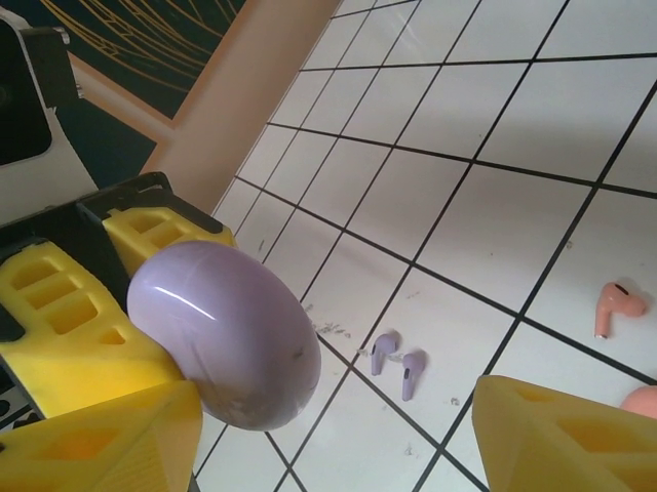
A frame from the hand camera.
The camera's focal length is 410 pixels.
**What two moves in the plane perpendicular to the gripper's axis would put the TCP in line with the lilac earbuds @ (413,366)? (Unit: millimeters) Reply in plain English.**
To line the gripper up with the lilac earbuds @ (413,366) in its own frame, it should move 59 mm to the right and 133 mm down.

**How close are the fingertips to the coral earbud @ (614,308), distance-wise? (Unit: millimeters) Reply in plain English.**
The gap from the gripper tips to the coral earbud @ (614,308) is around 202 mm.

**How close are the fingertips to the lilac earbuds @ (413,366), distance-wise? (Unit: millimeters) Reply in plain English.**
The gap from the gripper tips to the lilac earbuds @ (413,366) is around 214 mm.

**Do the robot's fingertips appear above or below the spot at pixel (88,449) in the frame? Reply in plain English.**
In the frame, the robot's fingertips are above the spot at pixel (88,449).

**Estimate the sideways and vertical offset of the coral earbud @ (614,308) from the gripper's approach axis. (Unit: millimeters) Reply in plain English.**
The sideways and vertical offset from the gripper's axis to the coral earbud @ (614,308) is 155 mm to the right and 55 mm down.

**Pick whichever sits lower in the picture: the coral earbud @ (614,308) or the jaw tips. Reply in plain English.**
In the picture, the jaw tips appear lower than the coral earbud @ (614,308).

